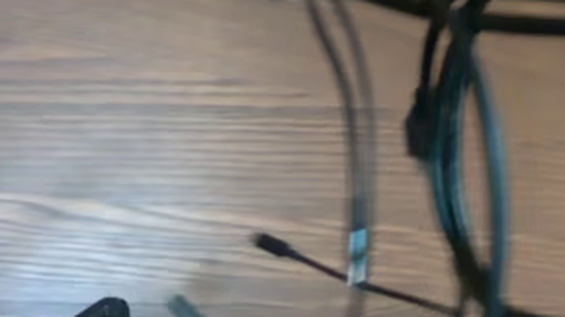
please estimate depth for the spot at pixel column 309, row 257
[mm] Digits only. 553
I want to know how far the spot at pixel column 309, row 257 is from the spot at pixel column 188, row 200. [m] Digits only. 0.114
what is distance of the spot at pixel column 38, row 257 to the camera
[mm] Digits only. 468
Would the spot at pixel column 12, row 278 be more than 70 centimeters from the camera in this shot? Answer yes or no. no
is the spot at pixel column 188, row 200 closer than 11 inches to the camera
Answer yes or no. no
